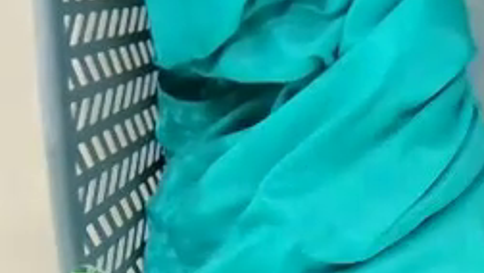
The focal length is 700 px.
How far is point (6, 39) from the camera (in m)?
0.390
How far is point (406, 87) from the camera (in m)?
0.286
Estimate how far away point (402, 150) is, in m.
0.286
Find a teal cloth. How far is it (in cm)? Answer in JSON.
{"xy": [323, 210], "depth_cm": 27.4}
